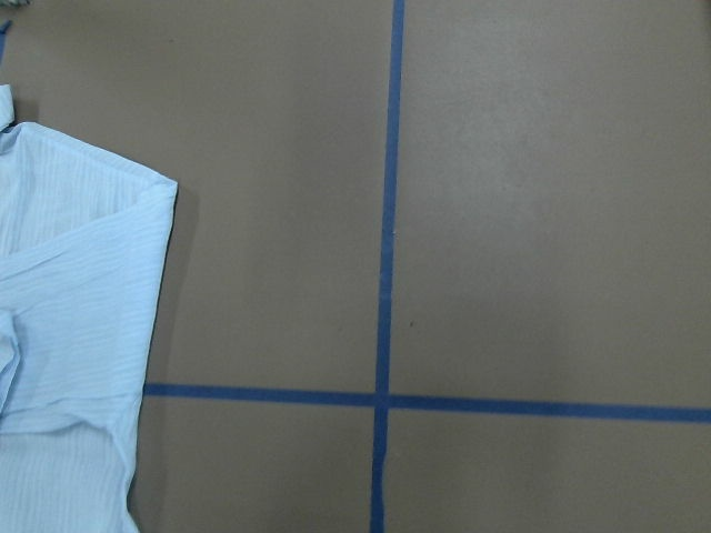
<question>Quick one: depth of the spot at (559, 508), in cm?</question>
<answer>34.0</answer>
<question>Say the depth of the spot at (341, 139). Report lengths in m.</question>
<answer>0.434</answer>
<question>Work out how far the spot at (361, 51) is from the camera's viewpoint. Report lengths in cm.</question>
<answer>45.4</answer>
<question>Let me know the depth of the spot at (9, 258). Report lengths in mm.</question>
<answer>450</answer>
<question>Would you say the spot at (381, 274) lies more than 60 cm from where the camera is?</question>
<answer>No</answer>
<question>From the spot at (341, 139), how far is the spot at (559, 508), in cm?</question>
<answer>31.9</answer>
